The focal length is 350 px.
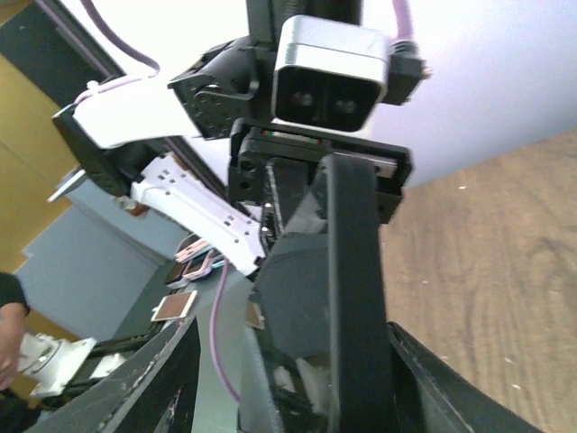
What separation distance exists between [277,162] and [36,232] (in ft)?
11.075

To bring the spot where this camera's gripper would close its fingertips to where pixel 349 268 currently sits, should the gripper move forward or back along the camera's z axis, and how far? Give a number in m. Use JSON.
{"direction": "back", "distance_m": 0.019}

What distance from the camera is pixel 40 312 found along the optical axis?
8.837 ft

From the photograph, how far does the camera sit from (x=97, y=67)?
71.5 centimetres

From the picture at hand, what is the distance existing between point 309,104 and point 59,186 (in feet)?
11.670

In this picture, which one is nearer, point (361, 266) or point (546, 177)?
point (361, 266)

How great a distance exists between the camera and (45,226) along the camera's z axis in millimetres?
2910

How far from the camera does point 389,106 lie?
0.637 meters

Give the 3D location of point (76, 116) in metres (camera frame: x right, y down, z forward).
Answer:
(-0.233, -0.110, 0.385)

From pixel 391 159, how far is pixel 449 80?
0.486 m

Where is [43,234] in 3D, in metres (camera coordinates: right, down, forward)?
(-2.012, 0.146, 2.884)

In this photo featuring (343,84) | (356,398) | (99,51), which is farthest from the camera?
(99,51)

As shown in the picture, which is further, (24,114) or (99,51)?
(24,114)

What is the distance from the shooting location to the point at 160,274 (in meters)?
3.302

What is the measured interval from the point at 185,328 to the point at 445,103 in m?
0.641

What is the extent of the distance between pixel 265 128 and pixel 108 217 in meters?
3.418

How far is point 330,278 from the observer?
0.250ft

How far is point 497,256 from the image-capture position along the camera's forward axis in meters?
0.443

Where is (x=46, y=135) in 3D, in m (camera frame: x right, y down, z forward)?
(-2.140, -0.718, 3.100)

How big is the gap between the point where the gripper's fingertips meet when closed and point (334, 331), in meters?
0.027

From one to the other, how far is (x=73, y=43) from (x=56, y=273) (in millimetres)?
2736

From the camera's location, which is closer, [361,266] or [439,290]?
[361,266]

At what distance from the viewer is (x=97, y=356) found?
3.039 ft

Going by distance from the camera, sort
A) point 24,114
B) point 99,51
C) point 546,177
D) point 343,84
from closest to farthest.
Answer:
point 343,84, point 546,177, point 99,51, point 24,114

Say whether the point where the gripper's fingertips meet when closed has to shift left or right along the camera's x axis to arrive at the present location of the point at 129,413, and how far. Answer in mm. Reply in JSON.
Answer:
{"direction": "left", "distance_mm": 30}

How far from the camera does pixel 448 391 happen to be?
6.1cm

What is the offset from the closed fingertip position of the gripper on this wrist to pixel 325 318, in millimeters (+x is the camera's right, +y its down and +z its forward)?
(7, -12, -20)
